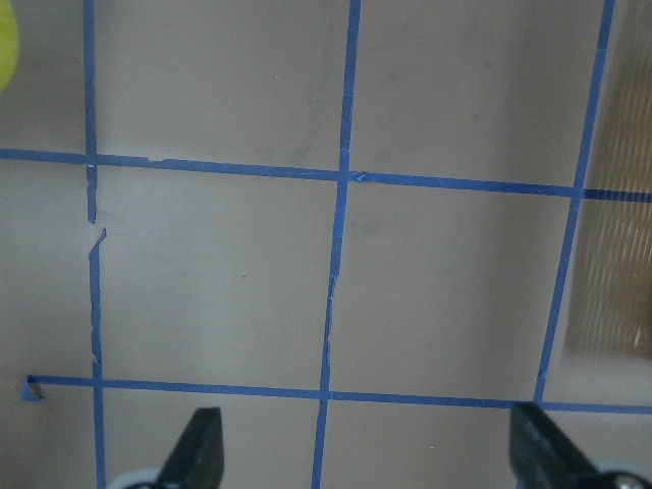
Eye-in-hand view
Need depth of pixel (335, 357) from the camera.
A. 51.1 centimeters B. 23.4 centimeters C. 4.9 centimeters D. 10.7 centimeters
A.
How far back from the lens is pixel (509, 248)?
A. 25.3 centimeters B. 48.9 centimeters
B.
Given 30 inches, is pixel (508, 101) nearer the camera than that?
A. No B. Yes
B.
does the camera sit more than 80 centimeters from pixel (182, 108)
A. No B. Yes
A.
